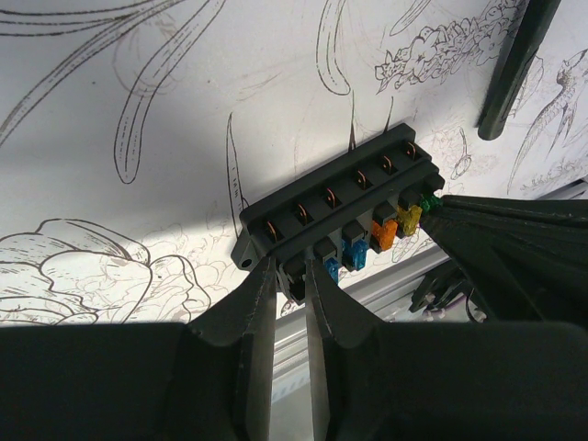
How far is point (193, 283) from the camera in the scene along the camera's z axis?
0.168 m

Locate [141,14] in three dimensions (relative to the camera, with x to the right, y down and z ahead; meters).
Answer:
(-0.037, -0.050, 0.086)

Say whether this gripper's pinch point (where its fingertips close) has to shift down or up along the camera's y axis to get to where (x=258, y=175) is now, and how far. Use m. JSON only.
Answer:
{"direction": "up", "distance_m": 0.037}

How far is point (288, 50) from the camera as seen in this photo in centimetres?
11.5

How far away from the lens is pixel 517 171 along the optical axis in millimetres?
328

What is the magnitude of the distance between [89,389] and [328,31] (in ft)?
0.396

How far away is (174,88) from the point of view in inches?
4.04

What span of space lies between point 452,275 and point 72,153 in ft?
1.277

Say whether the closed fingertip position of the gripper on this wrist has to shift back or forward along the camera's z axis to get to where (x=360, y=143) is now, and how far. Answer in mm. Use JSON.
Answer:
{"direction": "forward", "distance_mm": 19}

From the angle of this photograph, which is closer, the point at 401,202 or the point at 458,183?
the point at 401,202

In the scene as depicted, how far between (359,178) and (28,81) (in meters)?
0.122

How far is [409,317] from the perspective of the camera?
439mm

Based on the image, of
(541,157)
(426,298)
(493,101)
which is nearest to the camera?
(493,101)

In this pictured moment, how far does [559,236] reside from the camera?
123 mm

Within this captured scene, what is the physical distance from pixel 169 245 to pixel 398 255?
0.206 meters

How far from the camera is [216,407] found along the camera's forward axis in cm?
5.6

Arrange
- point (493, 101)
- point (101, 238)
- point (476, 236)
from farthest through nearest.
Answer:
point (493, 101)
point (476, 236)
point (101, 238)

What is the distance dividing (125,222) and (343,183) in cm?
9.1

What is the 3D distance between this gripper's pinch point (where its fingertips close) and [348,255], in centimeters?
3.4

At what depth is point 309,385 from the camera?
0.383m

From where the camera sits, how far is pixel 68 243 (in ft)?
0.383

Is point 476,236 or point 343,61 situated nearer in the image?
point 343,61

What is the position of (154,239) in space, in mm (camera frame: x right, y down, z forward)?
(-53, 7, 137)

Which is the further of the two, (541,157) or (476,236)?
(541,157)

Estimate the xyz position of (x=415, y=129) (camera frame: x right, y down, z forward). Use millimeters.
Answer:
(63, -48, 186)

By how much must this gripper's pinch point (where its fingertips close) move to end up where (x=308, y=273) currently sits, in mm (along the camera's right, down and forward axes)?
(11, 0, -26)
